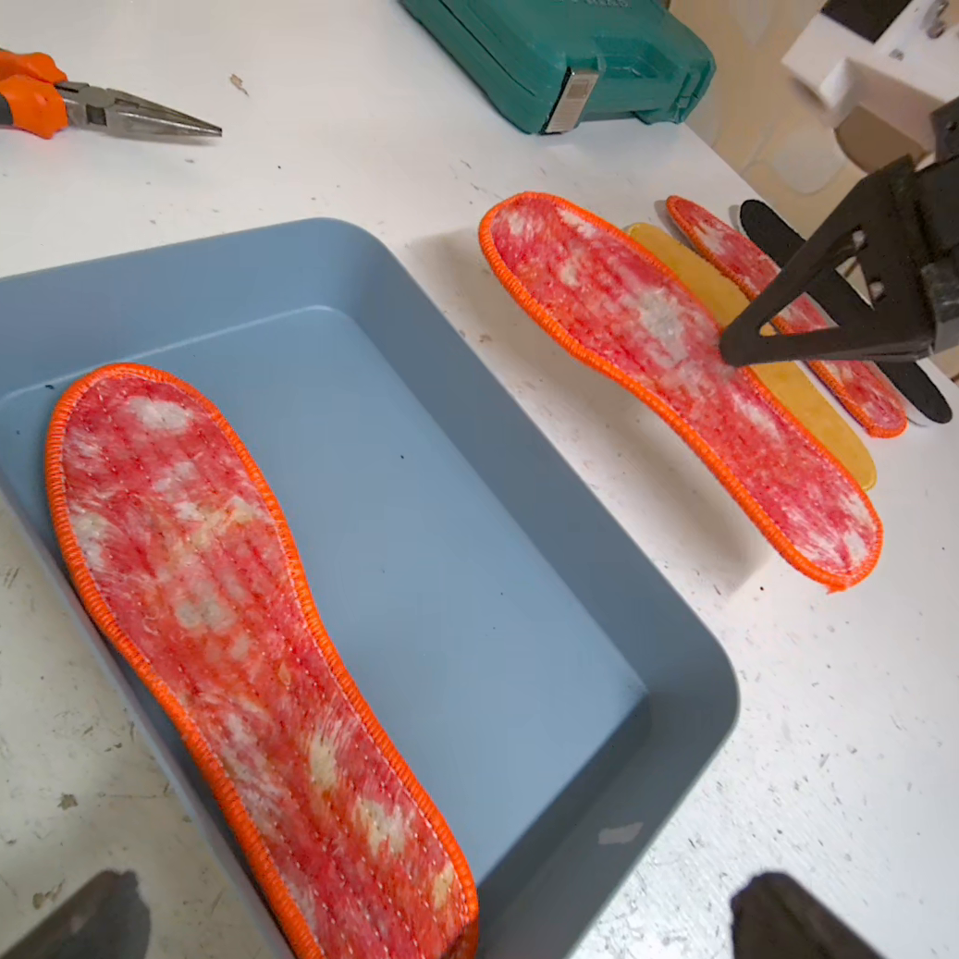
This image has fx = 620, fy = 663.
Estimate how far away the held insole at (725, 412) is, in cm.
29.3
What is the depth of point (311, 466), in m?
0.263
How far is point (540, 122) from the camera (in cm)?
47.2
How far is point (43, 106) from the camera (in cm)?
29.5
